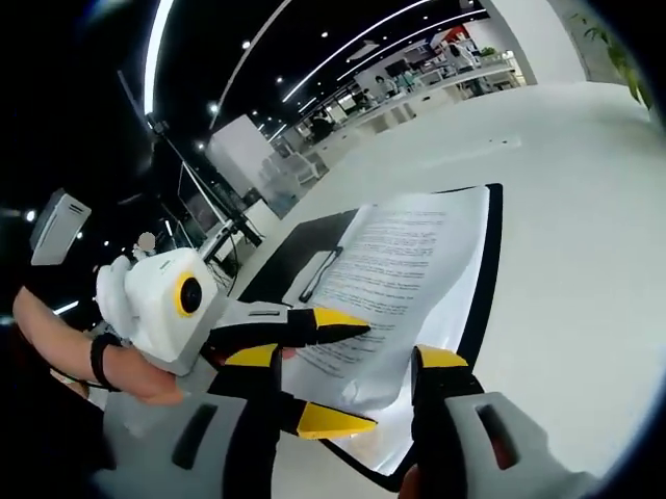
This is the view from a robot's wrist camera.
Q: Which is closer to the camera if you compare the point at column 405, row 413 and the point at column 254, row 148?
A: point at column 405, row 413
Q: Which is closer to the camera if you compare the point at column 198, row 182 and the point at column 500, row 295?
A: point at column 500, row 295
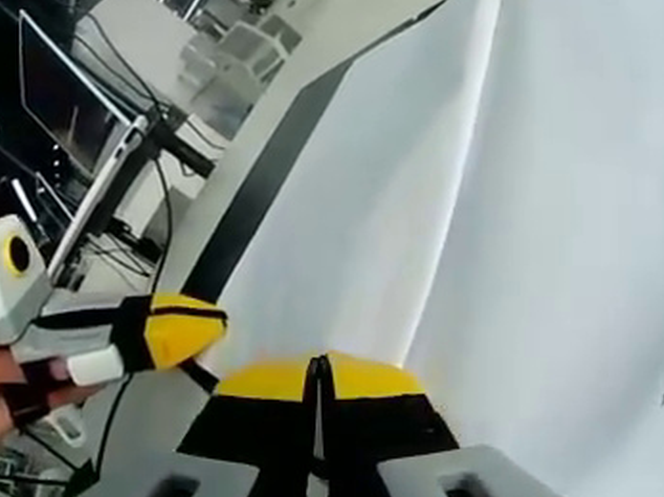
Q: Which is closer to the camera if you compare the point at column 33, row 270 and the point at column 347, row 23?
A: point at column 33, row 270
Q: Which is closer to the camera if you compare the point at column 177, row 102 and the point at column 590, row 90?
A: point at column 590, row 90
